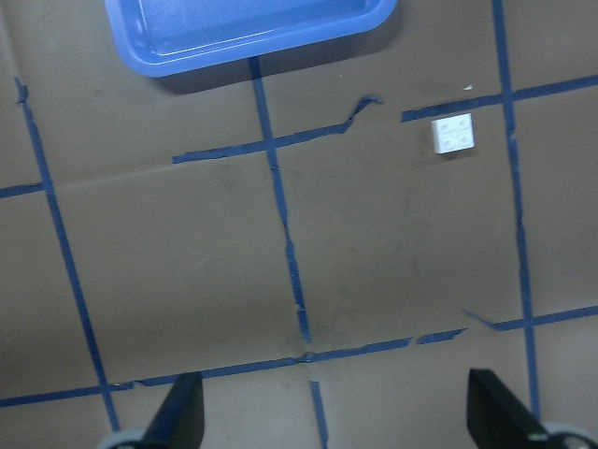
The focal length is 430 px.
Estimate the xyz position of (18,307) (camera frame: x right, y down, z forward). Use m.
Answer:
(-0.322, 0.096, 0.482)

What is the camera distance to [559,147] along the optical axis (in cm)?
43.3

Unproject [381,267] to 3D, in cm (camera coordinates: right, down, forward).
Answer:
(8.2, 4.9, 46.0)

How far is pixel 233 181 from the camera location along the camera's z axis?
45.0 cm

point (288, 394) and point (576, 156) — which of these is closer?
point (576, 156)

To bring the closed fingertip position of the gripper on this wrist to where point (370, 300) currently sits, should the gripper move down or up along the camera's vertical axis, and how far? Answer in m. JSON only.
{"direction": "down", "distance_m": 0.026}

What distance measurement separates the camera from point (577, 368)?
0.473 meters

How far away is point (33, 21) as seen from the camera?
0.430m

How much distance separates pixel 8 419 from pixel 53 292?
0.176 m

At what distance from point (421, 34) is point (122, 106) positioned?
307 millimetres

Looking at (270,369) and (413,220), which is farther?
(270,369)

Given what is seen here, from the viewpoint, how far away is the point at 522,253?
0.452 metres

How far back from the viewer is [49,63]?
436 millimetres

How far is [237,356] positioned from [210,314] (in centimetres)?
5.7

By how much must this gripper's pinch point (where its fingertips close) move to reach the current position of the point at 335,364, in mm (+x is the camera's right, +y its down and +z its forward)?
(24, 99, 322)

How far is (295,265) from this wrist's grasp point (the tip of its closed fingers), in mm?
305

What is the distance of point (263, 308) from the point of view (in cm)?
47.3

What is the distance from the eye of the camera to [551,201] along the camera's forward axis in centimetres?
44.2

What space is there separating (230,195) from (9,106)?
246 mm

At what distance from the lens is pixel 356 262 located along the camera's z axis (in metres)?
0.460

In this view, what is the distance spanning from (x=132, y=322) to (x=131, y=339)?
0.066 feet

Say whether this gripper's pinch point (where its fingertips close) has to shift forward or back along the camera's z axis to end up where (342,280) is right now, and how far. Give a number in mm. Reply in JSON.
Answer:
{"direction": "forward", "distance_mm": 305}

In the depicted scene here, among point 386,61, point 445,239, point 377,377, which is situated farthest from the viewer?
point 377,377

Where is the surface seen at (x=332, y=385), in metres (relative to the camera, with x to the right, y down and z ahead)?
(0.031, 0.185, 0.486)

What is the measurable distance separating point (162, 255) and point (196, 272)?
0.135ft

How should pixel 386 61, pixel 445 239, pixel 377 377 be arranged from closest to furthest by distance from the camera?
1. pixel 386 61
2. pixel 445 239
3. pixel 377 377

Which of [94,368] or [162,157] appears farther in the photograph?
[94,368]
